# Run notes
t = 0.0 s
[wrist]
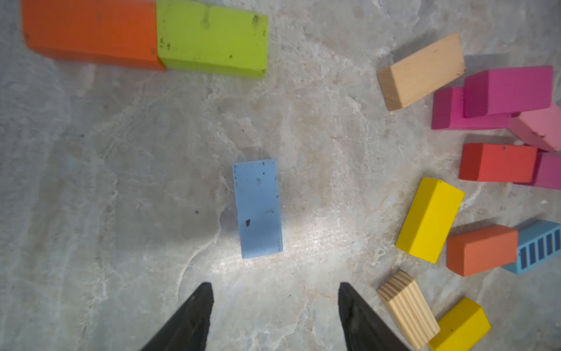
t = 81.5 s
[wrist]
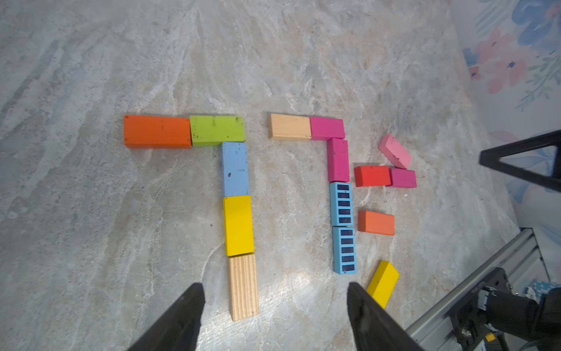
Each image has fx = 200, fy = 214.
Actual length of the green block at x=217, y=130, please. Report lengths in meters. Approx. 0.060 m
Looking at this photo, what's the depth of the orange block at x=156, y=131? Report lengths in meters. Approx. 0.205 m
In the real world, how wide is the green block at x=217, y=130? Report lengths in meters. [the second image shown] Approx. 0.032 m
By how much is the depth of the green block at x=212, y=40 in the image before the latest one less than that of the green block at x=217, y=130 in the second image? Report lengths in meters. 0.116 m
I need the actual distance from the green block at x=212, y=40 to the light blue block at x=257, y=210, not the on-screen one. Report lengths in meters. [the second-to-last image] Approx. 0.097 m
